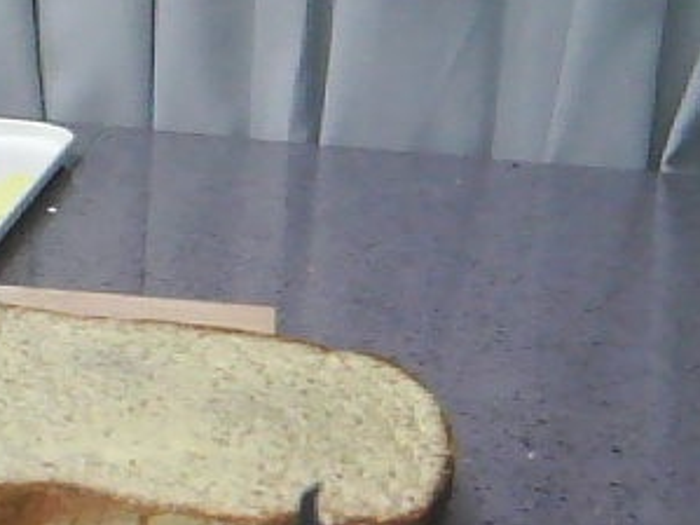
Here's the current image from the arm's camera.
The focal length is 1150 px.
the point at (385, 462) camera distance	291 millimetres.
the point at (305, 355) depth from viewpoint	347 millimetres.
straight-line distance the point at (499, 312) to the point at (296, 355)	176 millimetres.
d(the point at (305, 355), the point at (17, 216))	238 millimetres.
